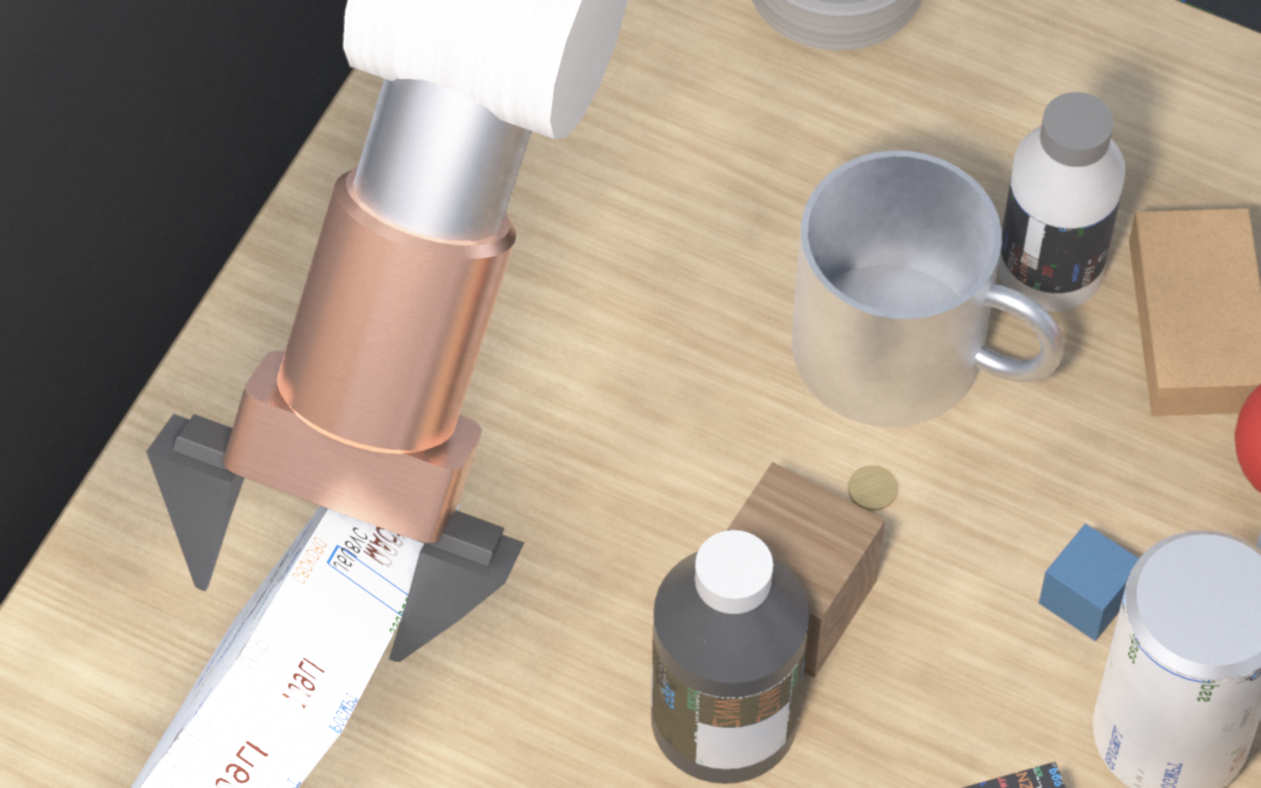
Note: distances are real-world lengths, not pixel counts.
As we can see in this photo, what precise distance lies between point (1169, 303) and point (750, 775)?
28.9 centimetres

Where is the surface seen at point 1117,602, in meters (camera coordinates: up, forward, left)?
(-0.088, 1.616, -0.206)

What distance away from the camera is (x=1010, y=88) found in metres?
1.771

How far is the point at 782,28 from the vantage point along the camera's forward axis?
5.830ft

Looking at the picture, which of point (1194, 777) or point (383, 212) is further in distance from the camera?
point (1194, 777)

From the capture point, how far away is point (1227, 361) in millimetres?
1667

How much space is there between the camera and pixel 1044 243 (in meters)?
1.665

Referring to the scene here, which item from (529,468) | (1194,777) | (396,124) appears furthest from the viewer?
(529,468)

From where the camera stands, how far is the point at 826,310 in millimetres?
1622

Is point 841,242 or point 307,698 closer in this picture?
point 307,698

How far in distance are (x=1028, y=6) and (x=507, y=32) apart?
0.685 m

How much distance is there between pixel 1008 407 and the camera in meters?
1.684

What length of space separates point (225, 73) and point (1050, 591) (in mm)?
600

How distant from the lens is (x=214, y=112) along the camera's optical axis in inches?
79.04

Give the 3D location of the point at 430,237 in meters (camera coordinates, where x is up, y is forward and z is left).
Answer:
(0.049, 1.194, 0.063)

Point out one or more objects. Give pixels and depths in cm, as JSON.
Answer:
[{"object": "box", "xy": [291, 661], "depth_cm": 121.5}]

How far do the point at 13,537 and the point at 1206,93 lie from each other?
661mm

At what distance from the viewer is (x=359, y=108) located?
1.763 m
